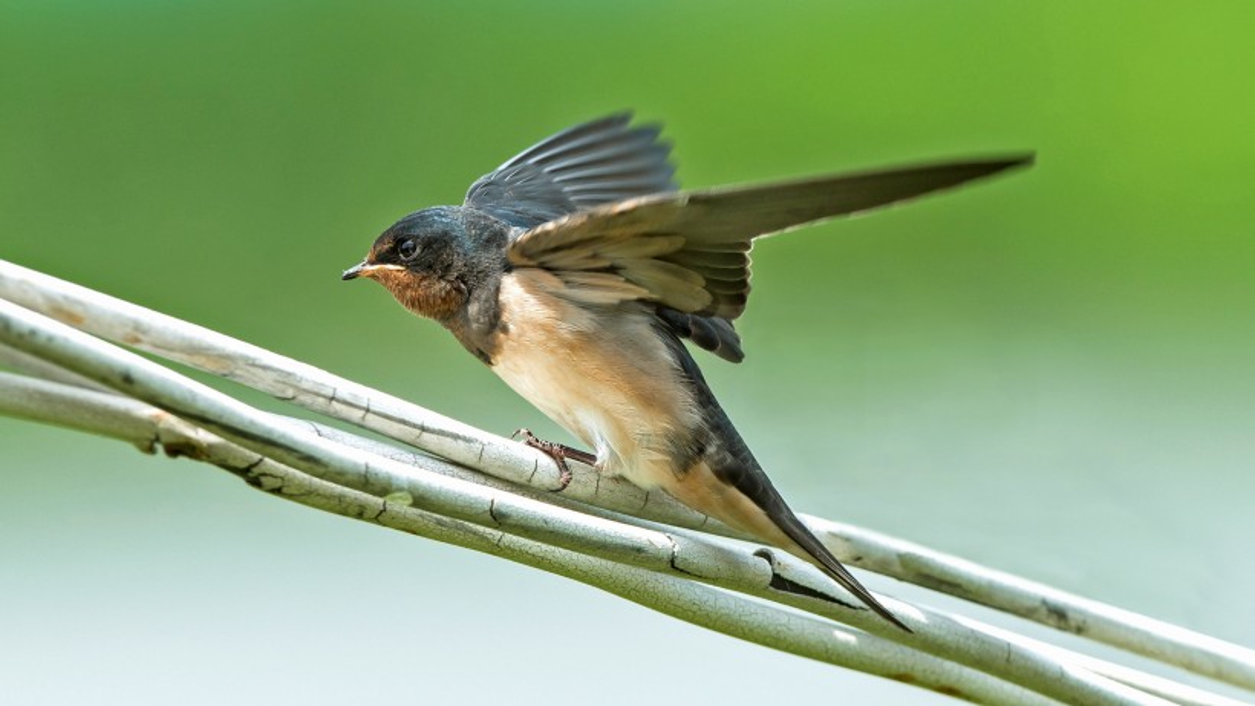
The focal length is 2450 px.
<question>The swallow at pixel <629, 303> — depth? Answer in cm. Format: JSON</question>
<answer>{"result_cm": 53.3}</answer>
